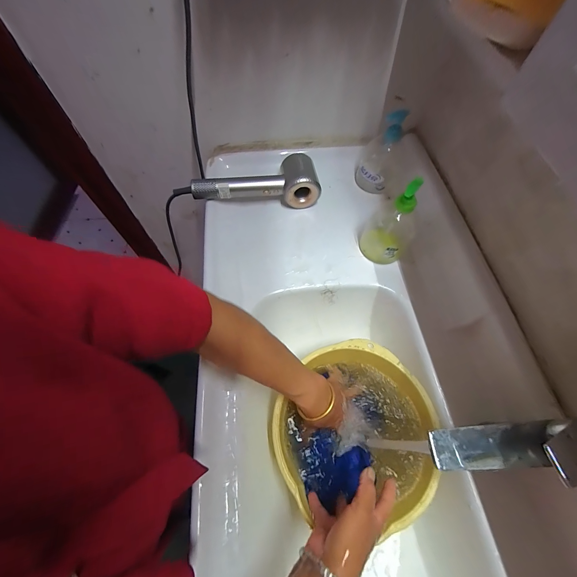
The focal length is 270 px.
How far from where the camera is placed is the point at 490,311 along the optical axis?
43.0 cm

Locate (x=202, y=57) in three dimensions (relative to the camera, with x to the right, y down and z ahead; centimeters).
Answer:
(-15.1, -40.7, 48.3)

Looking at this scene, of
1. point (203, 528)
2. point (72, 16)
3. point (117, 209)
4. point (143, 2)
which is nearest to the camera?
point (203, 528)

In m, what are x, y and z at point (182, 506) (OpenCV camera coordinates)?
(-0.144, 0.298, 0.374)

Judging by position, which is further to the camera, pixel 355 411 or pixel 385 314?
pixel 385 314

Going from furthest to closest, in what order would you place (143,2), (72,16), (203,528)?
(72,16) → (143,2) → (203,528)

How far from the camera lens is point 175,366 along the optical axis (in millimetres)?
601

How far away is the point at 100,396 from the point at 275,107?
0.63m

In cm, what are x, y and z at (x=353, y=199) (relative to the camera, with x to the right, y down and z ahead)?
(14.6, -19.9, 61.1)

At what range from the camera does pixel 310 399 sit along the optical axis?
14.56 inches

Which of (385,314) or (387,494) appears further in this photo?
(385,314)

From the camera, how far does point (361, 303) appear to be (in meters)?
0.54

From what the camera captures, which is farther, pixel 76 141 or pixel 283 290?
pixel 76 141

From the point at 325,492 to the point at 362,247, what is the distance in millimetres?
407

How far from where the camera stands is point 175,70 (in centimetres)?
69.2

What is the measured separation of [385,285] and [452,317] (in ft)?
0.40

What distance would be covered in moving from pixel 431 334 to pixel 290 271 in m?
0.27

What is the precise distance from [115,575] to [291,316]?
0.41 metres

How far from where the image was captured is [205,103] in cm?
57.8

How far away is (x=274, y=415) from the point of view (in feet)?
1.33

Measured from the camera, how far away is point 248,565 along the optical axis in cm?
32.7

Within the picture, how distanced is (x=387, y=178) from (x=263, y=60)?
0.32 metres

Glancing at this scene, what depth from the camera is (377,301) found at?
0.53 metres
